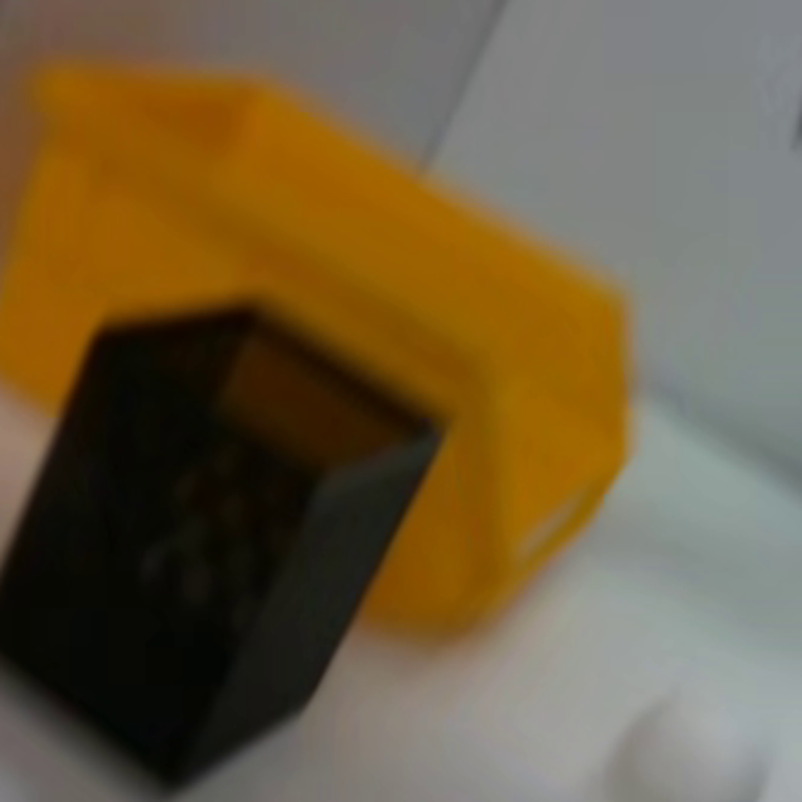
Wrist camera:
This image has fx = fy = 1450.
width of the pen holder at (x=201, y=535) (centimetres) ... 9.7
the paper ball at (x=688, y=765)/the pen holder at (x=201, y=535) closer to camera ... pen holder
